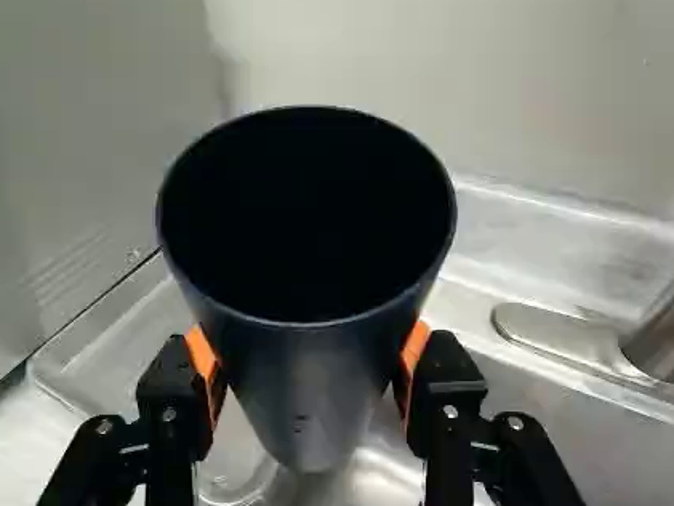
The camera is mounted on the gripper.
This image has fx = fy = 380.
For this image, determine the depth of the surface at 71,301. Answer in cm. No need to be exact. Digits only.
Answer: 33
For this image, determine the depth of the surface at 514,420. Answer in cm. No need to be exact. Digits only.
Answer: 13
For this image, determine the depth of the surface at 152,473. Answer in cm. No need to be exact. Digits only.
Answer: 10
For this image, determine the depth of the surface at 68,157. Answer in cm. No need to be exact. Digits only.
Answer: 29
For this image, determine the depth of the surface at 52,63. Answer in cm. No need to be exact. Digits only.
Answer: 25
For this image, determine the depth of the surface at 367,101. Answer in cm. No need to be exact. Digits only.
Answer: 42
